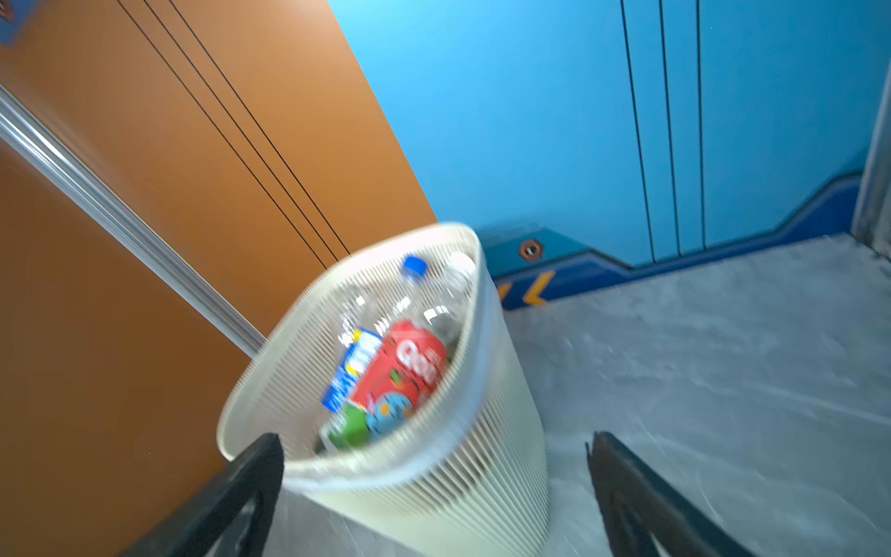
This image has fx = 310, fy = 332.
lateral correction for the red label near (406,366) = 2 centimeters left
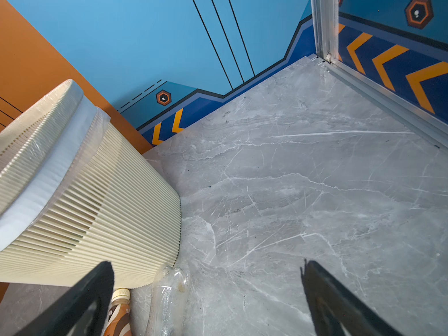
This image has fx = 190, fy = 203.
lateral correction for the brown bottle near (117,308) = 16 centimeters left
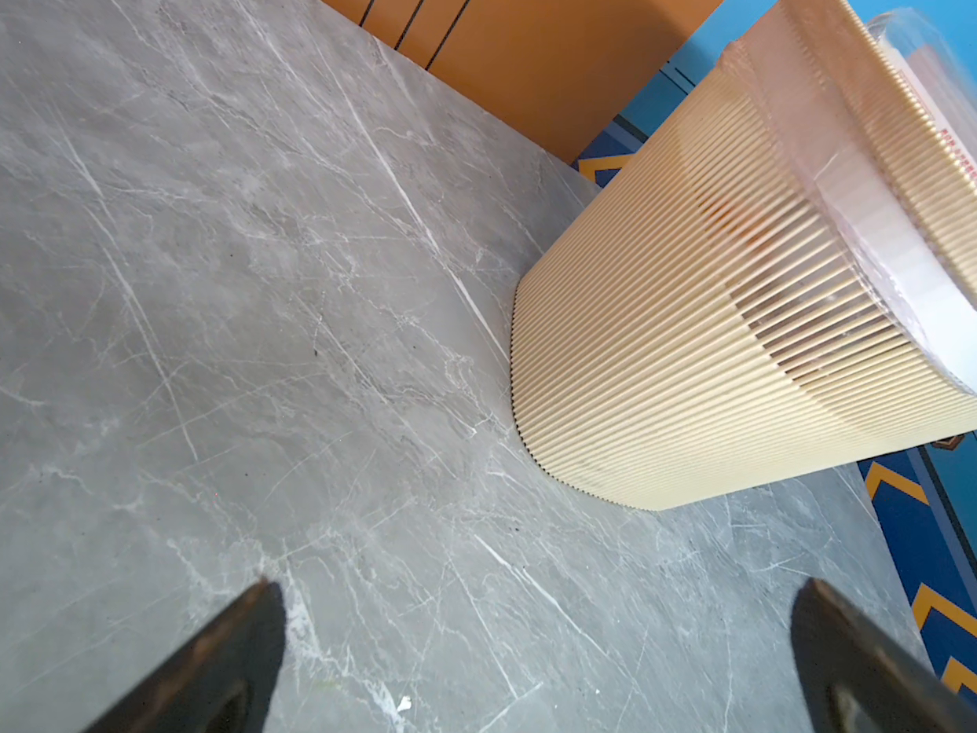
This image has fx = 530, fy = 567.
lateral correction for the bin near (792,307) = 12 centimeters right
